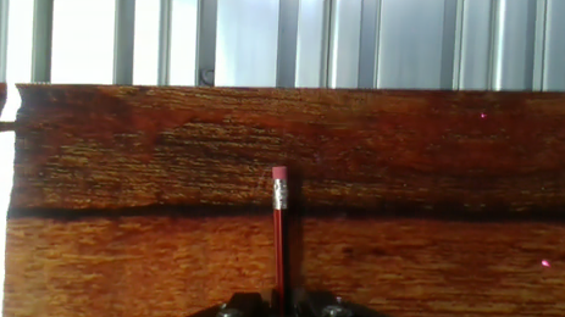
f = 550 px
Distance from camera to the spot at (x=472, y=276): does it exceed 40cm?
No.
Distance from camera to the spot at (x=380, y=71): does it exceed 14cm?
Yes.
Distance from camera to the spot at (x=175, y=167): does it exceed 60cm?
No.
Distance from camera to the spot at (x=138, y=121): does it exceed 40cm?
No.
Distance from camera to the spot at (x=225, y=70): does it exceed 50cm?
No.
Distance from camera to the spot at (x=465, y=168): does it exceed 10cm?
Yes.
